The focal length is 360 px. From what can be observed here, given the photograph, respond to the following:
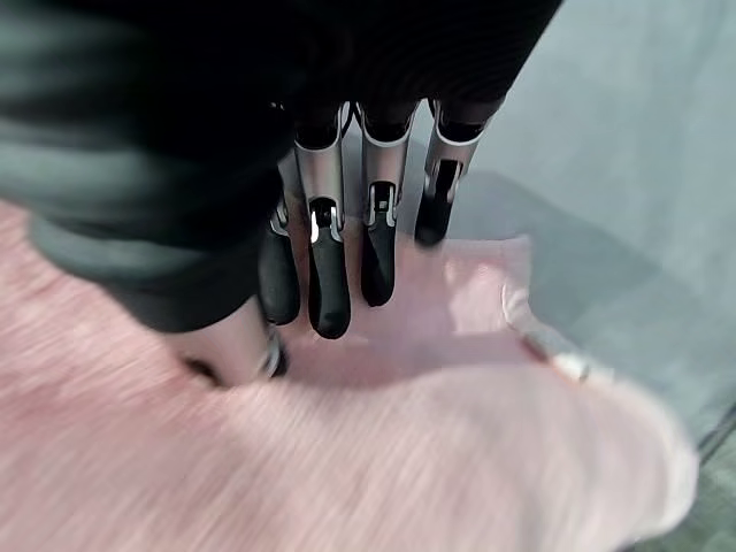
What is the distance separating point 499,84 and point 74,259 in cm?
9.4

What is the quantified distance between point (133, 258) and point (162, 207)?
14mm

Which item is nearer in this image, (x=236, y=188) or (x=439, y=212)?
(x=236, y=188)

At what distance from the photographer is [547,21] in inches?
2.57

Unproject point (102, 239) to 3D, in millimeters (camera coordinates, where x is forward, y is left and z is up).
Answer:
(68, 46, 10)

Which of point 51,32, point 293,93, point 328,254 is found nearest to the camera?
point 51,32

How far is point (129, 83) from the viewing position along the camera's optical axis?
0.06m

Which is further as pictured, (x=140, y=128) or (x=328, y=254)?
(x=328, y=254)

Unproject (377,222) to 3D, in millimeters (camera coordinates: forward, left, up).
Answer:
(133, -10, 26)

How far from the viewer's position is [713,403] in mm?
329

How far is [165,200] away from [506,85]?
0.08 m

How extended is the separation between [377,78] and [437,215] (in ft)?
0.23

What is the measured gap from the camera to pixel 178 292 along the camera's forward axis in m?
0.08

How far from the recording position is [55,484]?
0.08m

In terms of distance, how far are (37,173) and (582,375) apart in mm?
183

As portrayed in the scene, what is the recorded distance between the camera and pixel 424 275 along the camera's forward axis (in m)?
0.15

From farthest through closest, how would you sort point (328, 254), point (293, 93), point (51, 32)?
1. point (328, 254)
2. point (293, 93)
3. point (51, 32)

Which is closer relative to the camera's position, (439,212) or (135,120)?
(135,120)

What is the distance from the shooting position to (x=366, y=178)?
13.8 cm

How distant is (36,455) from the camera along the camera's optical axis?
0.08m

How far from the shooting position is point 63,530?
77 mm

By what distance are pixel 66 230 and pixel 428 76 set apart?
0.247 feet

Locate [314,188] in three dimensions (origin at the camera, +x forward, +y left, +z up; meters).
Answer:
(0.129, 0.013, 0.037)
